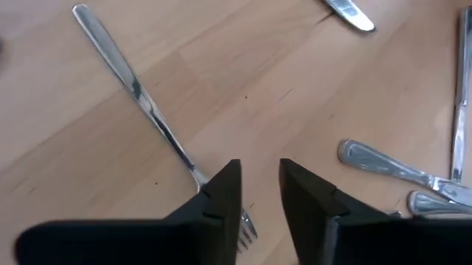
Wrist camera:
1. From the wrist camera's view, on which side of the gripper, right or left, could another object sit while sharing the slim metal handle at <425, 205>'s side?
right
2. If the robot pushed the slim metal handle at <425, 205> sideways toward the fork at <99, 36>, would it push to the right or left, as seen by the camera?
left
